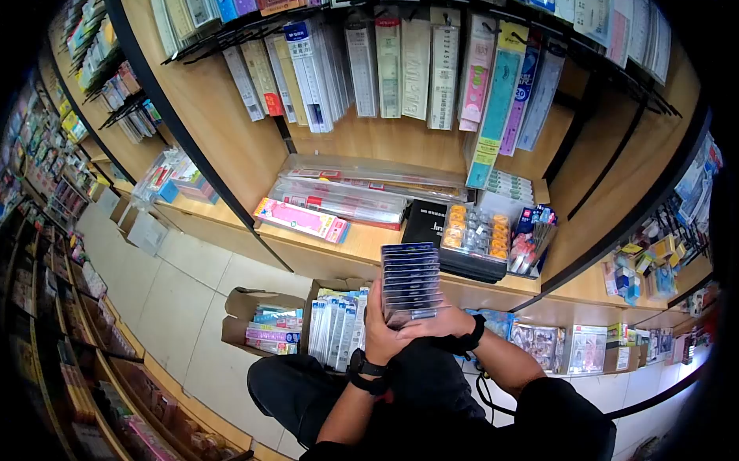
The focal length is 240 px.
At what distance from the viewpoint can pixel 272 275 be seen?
1.091m

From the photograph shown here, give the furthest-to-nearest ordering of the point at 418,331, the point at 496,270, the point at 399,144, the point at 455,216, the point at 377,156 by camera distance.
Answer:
1. the point at 377,156
2. the point at 399,144
3. the point at 455,216
4. the point at 496,270
5. the point at 418,331

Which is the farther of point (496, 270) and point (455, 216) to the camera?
point (455, 216)

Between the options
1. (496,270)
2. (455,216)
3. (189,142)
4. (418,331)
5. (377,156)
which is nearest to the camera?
(418,331)

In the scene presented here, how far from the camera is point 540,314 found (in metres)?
0.840

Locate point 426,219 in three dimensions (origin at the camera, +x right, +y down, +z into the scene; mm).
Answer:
(148, -30, 624)

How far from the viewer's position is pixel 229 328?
768 mm

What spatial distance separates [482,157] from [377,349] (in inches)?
16.04

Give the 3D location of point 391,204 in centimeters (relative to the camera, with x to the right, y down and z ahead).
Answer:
(6.3, -7.3, 68.2)

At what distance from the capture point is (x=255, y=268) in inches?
42.86

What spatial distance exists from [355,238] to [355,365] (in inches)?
13.96

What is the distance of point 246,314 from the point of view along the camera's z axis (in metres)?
0.895

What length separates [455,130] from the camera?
575mm

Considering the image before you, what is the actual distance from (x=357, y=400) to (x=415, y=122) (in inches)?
24.91

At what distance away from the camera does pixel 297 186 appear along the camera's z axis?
0.740 metres

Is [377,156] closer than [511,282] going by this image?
No

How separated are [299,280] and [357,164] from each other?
2.019 ft

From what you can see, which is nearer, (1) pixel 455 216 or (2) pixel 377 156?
(1) pixel 455 216

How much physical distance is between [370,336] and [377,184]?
0.471m

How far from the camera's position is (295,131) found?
711 millimetres

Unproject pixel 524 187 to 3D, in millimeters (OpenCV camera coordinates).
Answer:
(423, -115, 557)

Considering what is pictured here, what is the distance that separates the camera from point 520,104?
0.354m

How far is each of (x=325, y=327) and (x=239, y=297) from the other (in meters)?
0.378
